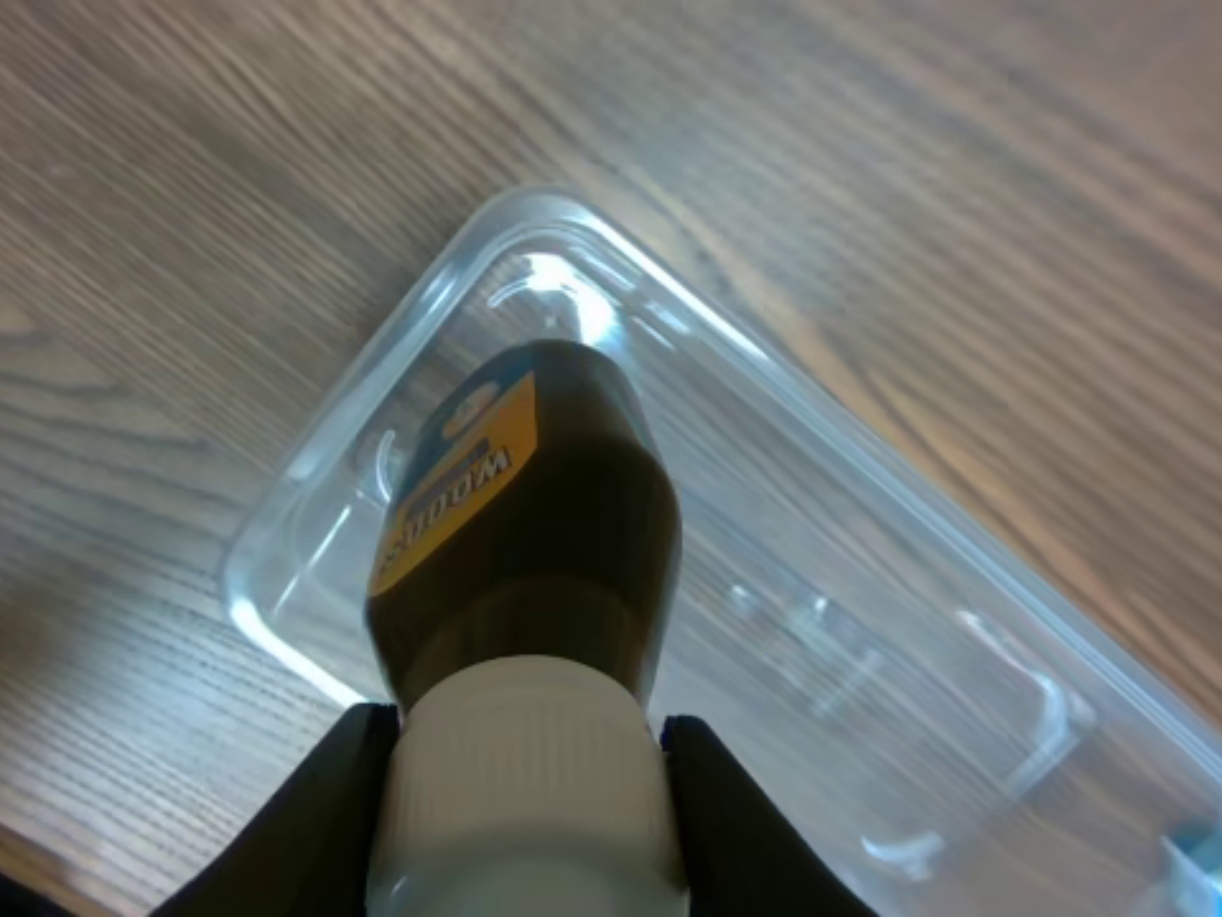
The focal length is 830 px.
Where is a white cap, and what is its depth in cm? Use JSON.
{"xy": [528, 752], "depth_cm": 7.6}
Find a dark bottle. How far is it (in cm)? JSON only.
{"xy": [533, 536], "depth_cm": 10.9}
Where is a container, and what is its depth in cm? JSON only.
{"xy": [986, 765], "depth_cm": 33.4}
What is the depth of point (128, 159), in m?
0.262
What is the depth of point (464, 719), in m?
0.080
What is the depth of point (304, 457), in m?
0.290
